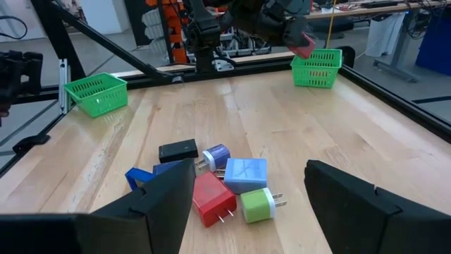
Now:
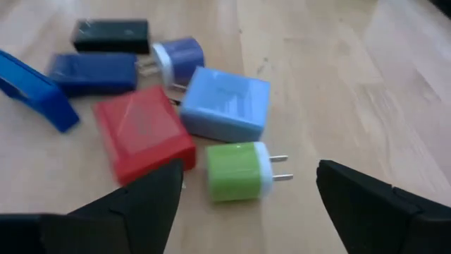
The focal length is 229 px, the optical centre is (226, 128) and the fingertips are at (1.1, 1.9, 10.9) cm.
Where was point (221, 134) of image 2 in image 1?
[246, 188]
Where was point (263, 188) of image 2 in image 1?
[271, 210]
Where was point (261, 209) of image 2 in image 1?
[274, 225]
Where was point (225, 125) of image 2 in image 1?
[247, 184]
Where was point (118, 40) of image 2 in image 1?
[182, 153]
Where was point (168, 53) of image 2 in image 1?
[212, 155]
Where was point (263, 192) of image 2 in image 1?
[272, 213]
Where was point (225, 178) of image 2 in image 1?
[251, 208]
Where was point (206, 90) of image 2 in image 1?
[235, 169]
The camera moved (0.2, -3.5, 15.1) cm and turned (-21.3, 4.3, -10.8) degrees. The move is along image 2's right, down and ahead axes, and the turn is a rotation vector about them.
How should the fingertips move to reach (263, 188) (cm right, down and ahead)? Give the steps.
Same point in image 1: (271, 210)
Lens distortion: small
Without the rotation = (271, 210) rotated by (21.3, -4.3, 10.8) degrees = (244, 127)
Parallax in y = 127 - 188 = -61 px
Pixels from centre = 127 - 128 = -1 px
Depth = (focal length × move down - pixels from centre × move ahead) / parallax = (229 × (-3.5) - (-1) × 15.1) / (-61) = (-801.5 - (-15.1)) / (-61) = -786.4 / (-61) = 12.9 cm
Right of the camera = (x - centre x) × depth / focal length = (263 - 226) × 12.9 / 229 = 2.1 cm
Down from the camera = (y - centre y) × depth / focal length = (188 - 128) × 12.9 / 229 = 3.4 cm
From the fingertips = (right, down, depth) - fingertips = (2.1, 3.4, 12.9) - (1.1, 1.9, 10.9) = (1.0, 1.5, 2.0) cm
Between the fingers? no
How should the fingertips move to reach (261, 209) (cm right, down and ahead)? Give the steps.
Same point in image 1: (274, 225)
Lens distortion: small
Without the rotation = (274, 225) rotated by (21.3, -4.3, 10.8) degrees = (243, 139)
Parallax in y = 139 - 209 = -70 px
Pixels from centre = 139 - 128 = 11 px
Depth = (focal length × move down - pixels from centre × move ahead) / parallax = (229 × (-3.5) - 11 × 15.1) / (-70) = (-801.5 - 166.1) / (-70) = -967.6 / (-70) = 13.8 cm
Right of the camera = (x - centre x) × depth / focal length = (261 - 226) × 13.8 / 229 = 2.1 cm
Down from the camera = (y - centre y) × depth / focal length = (209 - 128) × 13.8 / 229 = 4.9 cm
From the fingertips = (right, down, depth) - fingertips = (2.1, 4.9, 13.8) - (1.1, 1.9, 10.9) = (1.0, 3.0, 2.9) cm
Between the fingers? no
